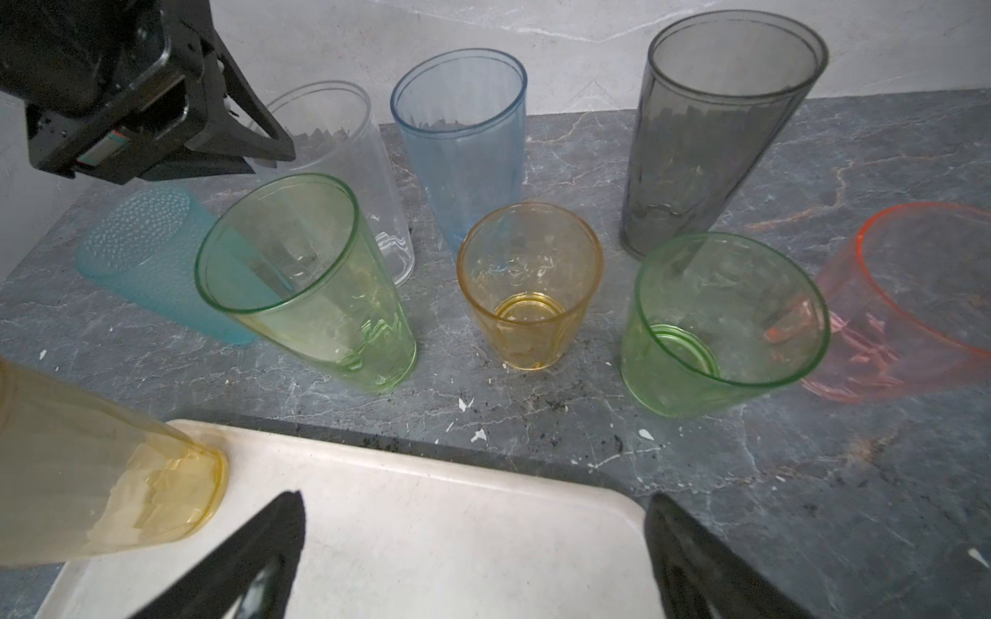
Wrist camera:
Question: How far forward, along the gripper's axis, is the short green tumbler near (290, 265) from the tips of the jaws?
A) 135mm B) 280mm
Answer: A) 135mm

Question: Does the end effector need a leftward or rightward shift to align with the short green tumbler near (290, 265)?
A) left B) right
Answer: A) left

